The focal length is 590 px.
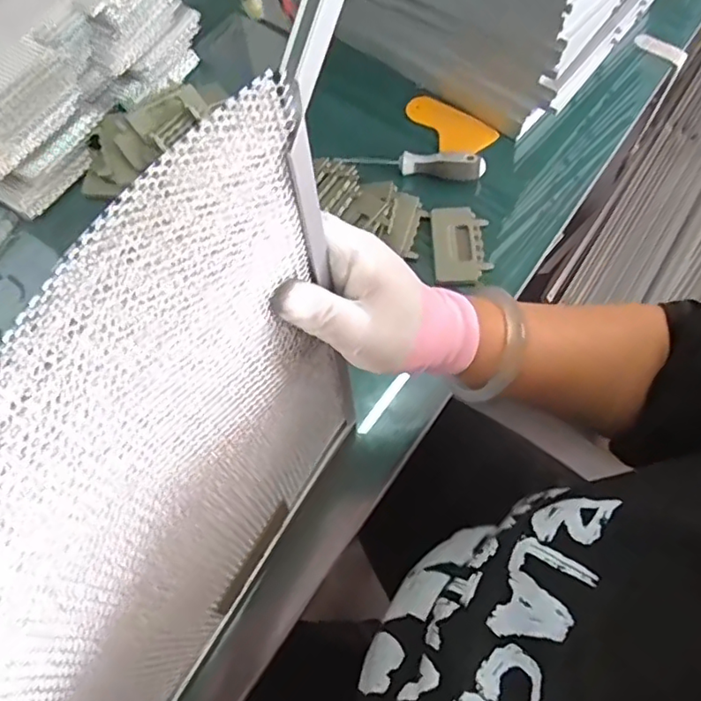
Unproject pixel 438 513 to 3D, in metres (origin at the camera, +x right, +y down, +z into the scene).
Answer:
(0.092, 0.171, 0.613)

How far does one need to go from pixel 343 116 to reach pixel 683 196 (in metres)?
0.501

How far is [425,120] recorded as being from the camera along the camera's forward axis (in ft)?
2.156

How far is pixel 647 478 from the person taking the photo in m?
0.285

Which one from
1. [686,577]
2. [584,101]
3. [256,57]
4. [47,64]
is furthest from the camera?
[256,57]

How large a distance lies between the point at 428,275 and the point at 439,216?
6.4 centimetres

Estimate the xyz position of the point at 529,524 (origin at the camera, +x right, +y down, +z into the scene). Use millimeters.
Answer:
(93, 91, 305)

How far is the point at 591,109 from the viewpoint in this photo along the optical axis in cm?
72.5

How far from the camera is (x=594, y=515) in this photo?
0.278 m

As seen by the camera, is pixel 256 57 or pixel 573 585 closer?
pixel 573 585

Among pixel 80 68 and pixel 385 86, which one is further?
pixel 385 86

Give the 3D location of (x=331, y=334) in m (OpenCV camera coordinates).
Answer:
(-0.010, -0.008, 0.299)

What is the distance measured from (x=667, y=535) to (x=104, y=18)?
670 millimetres

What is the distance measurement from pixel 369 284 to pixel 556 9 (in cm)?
34.5

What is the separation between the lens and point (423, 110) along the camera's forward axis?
655 mm

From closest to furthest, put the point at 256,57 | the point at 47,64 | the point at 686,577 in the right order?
the point at 686,577 < the point at 47,64 < the point at 256,57

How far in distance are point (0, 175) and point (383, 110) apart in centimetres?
45.2

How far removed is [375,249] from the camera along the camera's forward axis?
31.2 centimetres

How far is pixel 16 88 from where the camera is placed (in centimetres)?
54.5

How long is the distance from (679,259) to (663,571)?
0.764 m

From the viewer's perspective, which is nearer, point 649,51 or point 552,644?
point 552,644

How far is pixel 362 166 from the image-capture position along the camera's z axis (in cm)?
62.2

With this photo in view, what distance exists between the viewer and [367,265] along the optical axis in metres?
0.301
